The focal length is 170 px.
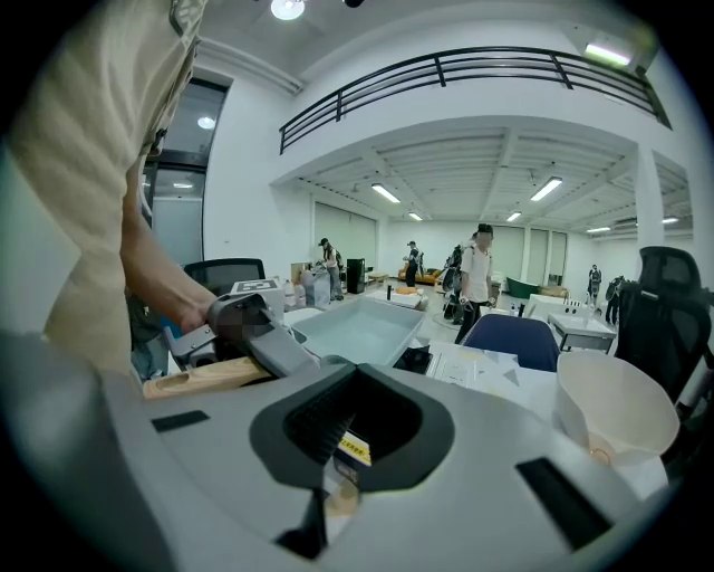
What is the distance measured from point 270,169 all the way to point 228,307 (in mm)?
3732

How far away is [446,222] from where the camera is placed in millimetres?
4972

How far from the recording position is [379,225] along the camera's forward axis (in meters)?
5.692

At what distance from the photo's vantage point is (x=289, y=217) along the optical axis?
3272mm

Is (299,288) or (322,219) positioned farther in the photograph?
(322,219)

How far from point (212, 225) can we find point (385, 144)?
117.26 inches

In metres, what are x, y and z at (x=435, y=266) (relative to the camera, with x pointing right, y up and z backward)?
(2.661, 0.558, -5.397)

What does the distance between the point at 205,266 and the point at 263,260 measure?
2.439 meters

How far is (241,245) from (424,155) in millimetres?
3444

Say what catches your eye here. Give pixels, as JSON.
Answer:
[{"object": "cream pan", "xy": [615, 408]}]

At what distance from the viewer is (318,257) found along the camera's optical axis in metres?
4.114

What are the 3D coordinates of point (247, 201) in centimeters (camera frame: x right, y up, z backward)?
(-196.7, 145.0, -252.4)

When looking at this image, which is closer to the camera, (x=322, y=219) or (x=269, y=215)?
(x=269, y=215)

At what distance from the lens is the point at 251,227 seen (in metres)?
2.702

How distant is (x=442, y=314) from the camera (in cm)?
336.5

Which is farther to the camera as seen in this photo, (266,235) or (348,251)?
(348,251)

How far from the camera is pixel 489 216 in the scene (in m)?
4.387

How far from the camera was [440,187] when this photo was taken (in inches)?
130.32
